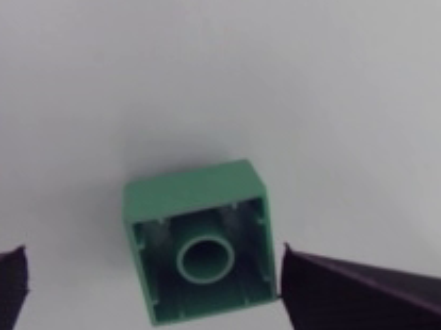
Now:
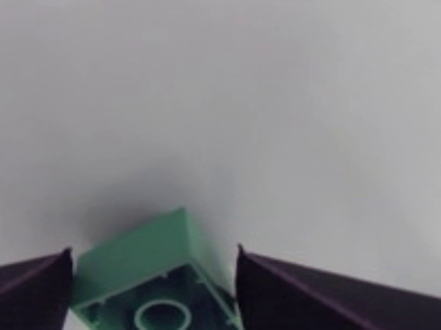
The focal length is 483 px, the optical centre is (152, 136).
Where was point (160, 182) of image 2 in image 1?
[194, 146]
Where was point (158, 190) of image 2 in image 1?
[192, 155]
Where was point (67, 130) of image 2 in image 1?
[106, 96]
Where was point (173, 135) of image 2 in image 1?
[206, 98]
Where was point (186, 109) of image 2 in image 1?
[217, 72]
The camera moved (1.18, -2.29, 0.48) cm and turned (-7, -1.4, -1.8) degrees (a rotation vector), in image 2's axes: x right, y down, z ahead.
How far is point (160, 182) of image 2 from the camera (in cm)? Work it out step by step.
Same point in image 1: (194, 146)
Lens distortion: small
Corrected for the turn = (194, 146) rotated by (7, 1.4, 1.8) degrees = (207, 88)
Shift in y = 88 - 182 = -94 px
Pixels from centre = 88 - 136 = -48 px
Depth = (focal length × move down - pixels from centre × move ahead) / shift = (483 × (-2.29) - (-48) × 0.48) / (-94) = (-1106.07 - (-23.04)) / (-94) = -1083.03 / (-94) = 11.5 cm
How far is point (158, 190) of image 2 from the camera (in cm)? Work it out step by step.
Same point in image 1: (192, 155)
Lens distortion: small
Corrected for the turn = (192, 155) rotated by (7, 1.4, 1.8) degrees = (204, 97)
Shift in y = 97 - 190 = -93 px
Pixels from centre = 97 - 136 = -39 px
Depth = (focal length × move down - pixels from centre × move ahead) / shift = (483 × (-2.29) - (-39) × 0.48) / (-93) = (-1106.07 - (-18.72)) / (-93) = -1087.35 / (-93) = 11.7 cm
